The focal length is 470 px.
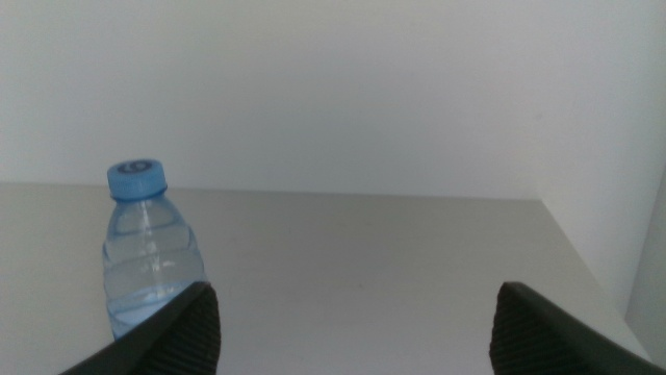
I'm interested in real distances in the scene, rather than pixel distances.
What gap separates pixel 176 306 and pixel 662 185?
704 mm

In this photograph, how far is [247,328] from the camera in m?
0.399

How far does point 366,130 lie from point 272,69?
0.147m

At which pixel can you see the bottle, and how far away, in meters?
(149,255), 0.296 meters

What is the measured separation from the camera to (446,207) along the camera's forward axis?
63.2 cm

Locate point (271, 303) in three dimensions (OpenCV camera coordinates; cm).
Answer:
(-5.1, 10.4, 43.2)

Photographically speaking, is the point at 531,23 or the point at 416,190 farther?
the point at 416,190

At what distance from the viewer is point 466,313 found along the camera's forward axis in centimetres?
41.9

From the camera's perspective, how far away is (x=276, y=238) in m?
0.551

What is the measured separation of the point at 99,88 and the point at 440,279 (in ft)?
1.647

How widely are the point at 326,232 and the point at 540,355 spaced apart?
0.471 meters

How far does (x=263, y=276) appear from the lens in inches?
18.65

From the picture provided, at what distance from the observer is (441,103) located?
60.4 centimetres

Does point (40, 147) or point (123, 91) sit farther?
point (40, 147)

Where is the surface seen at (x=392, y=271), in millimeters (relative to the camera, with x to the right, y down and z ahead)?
(68, 83, 482)

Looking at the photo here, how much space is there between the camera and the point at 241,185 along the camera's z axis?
0.674m

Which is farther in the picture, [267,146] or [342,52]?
[267,146]

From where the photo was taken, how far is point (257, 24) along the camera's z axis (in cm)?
58.2
